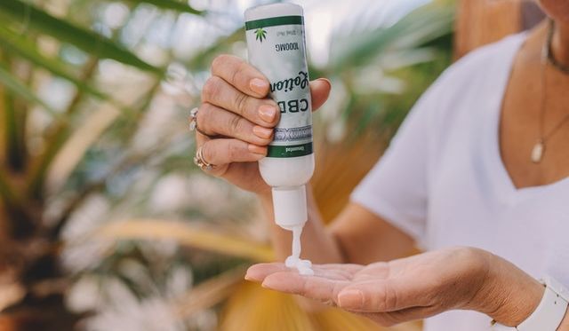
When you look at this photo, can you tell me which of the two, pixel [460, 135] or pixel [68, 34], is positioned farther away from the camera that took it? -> Pixel [460, 135].
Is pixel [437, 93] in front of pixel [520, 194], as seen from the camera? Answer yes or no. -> No.
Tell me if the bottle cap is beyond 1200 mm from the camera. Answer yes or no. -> No.
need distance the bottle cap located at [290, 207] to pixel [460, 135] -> Approx. 207 mm.
